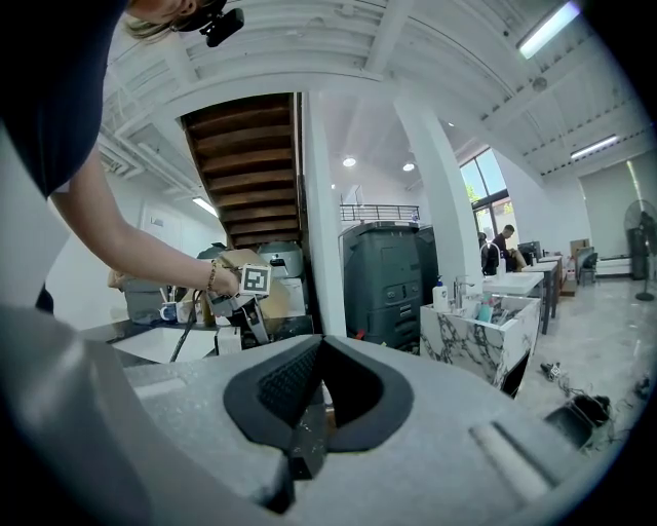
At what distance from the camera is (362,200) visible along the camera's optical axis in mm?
6385

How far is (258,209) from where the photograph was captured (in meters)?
2.18

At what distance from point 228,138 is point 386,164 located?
5.88 meters

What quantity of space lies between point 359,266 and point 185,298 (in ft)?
3.39

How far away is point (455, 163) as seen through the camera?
840 millimetres

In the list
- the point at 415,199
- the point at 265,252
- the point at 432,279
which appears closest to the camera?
the point at 432,279

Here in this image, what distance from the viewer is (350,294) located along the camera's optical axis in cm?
111.4

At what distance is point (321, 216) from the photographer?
91.8 centimetres

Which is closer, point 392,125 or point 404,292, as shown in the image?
point 404,292

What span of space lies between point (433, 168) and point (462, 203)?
33.1cm

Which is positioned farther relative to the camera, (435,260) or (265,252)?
(265,252)

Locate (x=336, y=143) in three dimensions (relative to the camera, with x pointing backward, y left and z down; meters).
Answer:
(-4.329, -0.313, -3.819)

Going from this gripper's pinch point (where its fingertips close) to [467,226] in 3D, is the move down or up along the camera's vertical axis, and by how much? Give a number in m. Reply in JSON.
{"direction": "up", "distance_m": 0.281}

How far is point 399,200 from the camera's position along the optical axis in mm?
5957

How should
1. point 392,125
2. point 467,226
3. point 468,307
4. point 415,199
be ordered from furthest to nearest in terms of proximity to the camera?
point 415,199
point 392,125
point 467,226
point 468,307

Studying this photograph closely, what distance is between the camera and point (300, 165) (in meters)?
1.99

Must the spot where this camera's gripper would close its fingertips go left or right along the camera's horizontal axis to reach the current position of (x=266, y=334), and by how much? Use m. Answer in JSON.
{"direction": "left", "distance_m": 0.132}

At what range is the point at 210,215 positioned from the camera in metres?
3.47

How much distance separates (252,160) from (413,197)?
6.69 m

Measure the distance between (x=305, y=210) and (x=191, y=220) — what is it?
2.69m

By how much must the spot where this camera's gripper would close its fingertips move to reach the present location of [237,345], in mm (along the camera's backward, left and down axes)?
(-180, 187, 132)

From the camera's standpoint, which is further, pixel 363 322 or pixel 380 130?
pixel 380 130

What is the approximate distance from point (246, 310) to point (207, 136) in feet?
7.18

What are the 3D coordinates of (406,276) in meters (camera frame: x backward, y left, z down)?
(-1.011, -0.555, 0.112)

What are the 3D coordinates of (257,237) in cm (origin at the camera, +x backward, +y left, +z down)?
(-257.5, 121.9, -40.4)

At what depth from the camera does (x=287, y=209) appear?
2.24 metres

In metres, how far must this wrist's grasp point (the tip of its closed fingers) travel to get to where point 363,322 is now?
0.99
